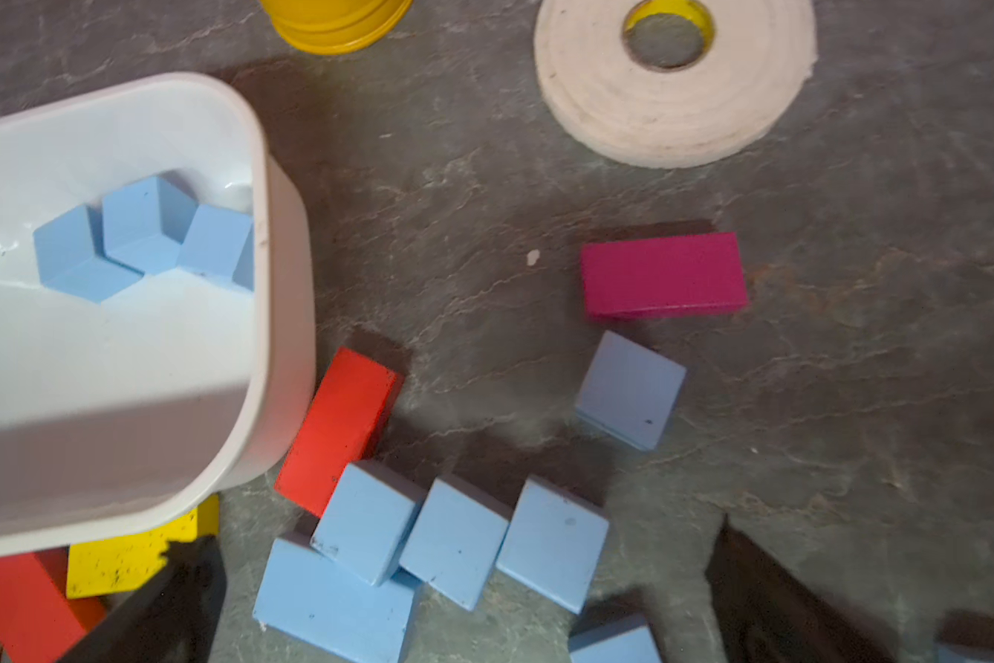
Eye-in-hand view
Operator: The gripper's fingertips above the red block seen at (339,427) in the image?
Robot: No.
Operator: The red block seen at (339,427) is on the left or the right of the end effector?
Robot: The red block seen at (339,427)? left.
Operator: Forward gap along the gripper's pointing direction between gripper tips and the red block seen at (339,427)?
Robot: 9.7 cm.
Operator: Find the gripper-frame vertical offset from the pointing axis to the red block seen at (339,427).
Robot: You'd move 5.4 cm down.
